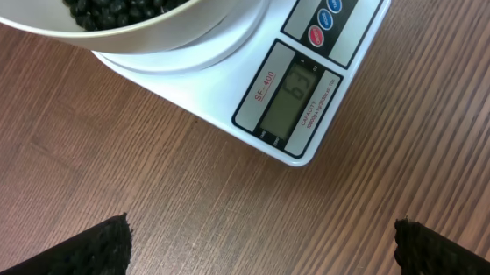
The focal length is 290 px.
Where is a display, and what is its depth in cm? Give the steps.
Pixel: (280, 120)
Opposite edges: (272, 134), (307, 69)
Apparent size = √((307 − 272)² + (134 − 69)²) = 74 px
Real size ≈ 5.2 cm
Distance from the camera = focal length × real size / apparent size = 290 × 5.2 / 74 = 20.4 cm
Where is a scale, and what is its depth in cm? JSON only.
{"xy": [260, 76], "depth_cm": 19.7}
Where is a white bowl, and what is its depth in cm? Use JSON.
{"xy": [28, 8], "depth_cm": 14.5}
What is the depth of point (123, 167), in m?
0.214
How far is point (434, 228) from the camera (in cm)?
21.2
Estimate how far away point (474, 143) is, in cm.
21.7
